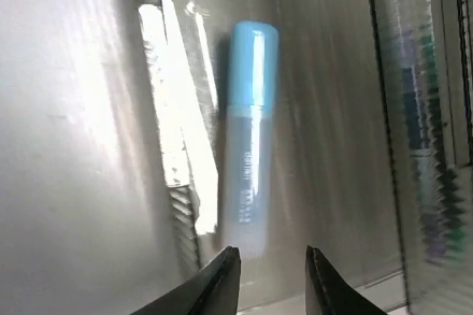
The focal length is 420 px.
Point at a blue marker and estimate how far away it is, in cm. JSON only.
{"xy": [254, 45], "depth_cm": 20.0}
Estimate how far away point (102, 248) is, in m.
0.207
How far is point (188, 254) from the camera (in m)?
0.226
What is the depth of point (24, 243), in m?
0.192
